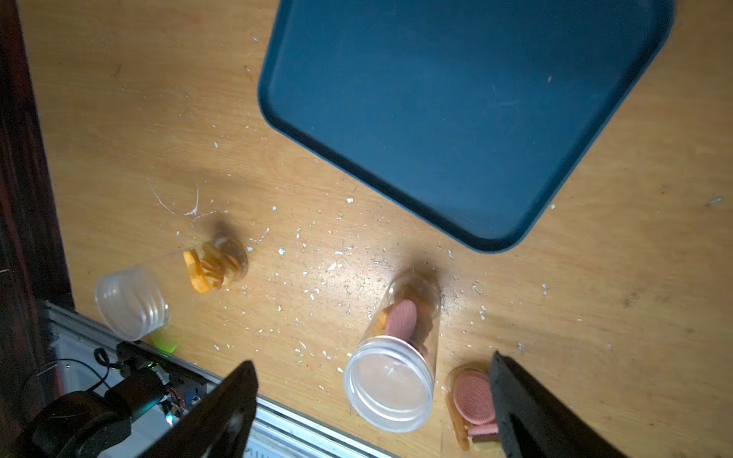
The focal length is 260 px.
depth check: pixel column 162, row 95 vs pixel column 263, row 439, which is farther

pixel column 263, row 439

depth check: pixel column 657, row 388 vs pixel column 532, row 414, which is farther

pixel column 657, row 388

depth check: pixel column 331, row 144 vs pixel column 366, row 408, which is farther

pixel column 331, row 144

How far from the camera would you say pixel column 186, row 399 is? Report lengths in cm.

43.8

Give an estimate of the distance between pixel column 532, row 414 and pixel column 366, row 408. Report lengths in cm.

14.9

